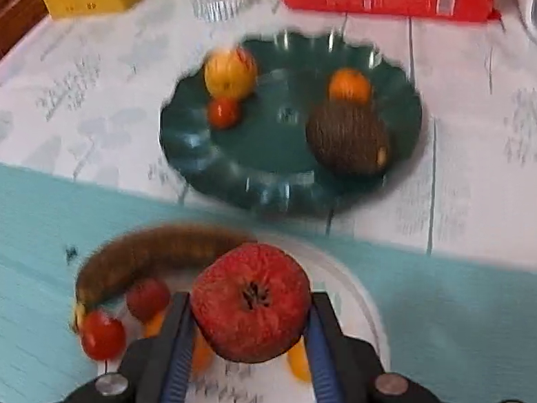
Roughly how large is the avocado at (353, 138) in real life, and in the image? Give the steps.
Physical span: about 6.4 cm
Edges: (306, 138), (389, 138)
Span in pixels = 389 - 306 = 83 px
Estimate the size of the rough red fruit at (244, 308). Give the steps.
Physical span: about 3.2 cm
Edges: (204, 335), (303, 271)
Span in pixels = sqrt((303 - 204)^2 + (335 - 271)^2) = 118 px
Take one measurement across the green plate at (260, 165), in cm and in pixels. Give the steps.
Physical span: about 23.8 cm
Edges: (160, 120), (420, 124)
Span in pixels = sqrt((420 - 160)^2 + (124 - 120)^2) = 260 px
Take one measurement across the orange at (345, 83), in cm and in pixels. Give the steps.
Physical span: about 4.1 cm
Edges: (328, 81), (372, 88)
Span in pixels = sqrt((372 - 328)^2 + (88 - 81)^2) = 45 px
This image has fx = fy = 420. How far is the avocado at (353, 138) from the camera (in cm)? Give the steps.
Distance from the camera = focal length * physical span / span in pixels = 420 * 6.4 / 83 = 32.4 cm
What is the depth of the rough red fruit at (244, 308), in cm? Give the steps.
Distance from the camera = focal length * physical span / span in pixels = 420 * 3.2 / 118 = 11.4 cm
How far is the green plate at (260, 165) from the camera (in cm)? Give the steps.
Distance from the camera = focal length * physical span / span in pixels = 420 * 23.8 / 260 = 38.4 cm
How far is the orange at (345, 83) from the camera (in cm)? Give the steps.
Distance from the camera = focal length * physical span / span in pixels = 420 * 4.1 / 45 = 38.3 cm
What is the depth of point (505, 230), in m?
0.29
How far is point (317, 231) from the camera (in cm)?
32.1
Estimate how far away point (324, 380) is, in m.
0.09
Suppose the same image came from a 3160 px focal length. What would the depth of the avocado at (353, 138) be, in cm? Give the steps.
Distance from the camera = focal length * physical span / span in pixels = 3160 * 6.4 / 83 = 243.7 cm
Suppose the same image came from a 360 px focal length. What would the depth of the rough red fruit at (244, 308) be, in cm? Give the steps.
Distance from the camera = focal length * physical span / span in pixels = 360 * 3.2 / 118 = 9.8 cm
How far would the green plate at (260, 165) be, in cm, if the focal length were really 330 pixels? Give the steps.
Distance from the camera = focal length * physical span / span in pixels = 330 * 23.8 / 260 = 30.2 cm
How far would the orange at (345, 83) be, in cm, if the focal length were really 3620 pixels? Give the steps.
Distance from the camera = focal length * physical span / span in pixels = 3620 * 4.1 / 45 = 329.8 cm
